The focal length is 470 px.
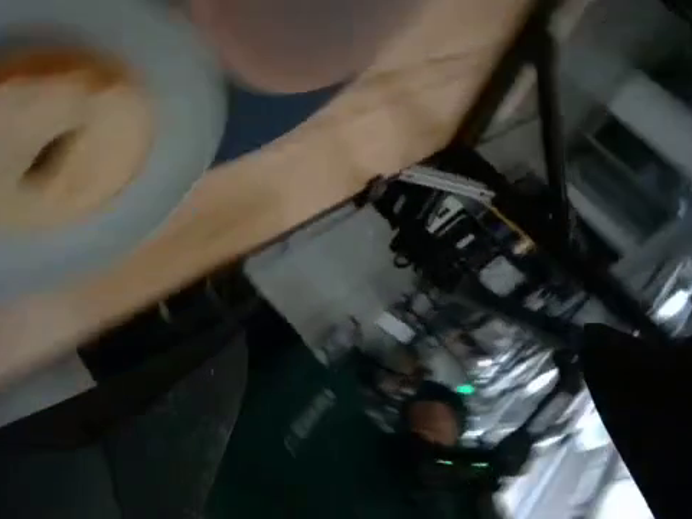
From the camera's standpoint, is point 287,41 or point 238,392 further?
point 287,41

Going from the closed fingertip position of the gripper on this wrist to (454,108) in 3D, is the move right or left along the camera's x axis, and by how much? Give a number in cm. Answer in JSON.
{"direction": "right", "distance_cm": 13.4}

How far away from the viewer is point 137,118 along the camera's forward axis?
258 mm

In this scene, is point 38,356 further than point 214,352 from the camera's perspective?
Yes

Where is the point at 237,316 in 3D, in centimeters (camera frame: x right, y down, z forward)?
(-11.2, 5.9, 49.3)

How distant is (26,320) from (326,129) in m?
0.29

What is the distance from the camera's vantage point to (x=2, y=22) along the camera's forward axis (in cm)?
19.5

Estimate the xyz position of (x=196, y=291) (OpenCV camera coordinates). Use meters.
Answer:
(-0.153, 0.034, 0.494)

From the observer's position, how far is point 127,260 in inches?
15.51

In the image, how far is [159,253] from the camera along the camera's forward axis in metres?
0.42

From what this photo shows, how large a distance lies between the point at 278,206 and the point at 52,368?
0.847 feet

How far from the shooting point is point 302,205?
1.772ft

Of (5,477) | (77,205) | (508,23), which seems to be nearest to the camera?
(5,477)

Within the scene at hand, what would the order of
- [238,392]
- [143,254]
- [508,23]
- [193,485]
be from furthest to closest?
[508,23] > [143,254] > [238,392] > [193,485]

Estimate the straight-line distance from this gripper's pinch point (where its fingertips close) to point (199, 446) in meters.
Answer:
0.05

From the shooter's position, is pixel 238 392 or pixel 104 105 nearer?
pixel 238 392

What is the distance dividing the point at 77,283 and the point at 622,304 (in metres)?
0.64

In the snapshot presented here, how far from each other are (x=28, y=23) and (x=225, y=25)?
78 mm

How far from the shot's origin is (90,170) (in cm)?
26.0

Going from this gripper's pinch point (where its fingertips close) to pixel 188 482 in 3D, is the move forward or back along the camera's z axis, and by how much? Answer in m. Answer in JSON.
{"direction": "back", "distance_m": 0.027}

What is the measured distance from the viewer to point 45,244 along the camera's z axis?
0.29 meters

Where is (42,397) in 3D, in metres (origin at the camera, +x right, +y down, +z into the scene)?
(-0.294, 0.134, 0.470)

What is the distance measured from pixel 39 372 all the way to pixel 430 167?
1.798 ft

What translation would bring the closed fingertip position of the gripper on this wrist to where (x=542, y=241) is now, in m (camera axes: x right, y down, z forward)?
(0.280, -0.047, 0.576)

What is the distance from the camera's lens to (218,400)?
0.09 m

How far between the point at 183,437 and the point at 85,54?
0.21 metres

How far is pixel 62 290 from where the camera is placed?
0.37m
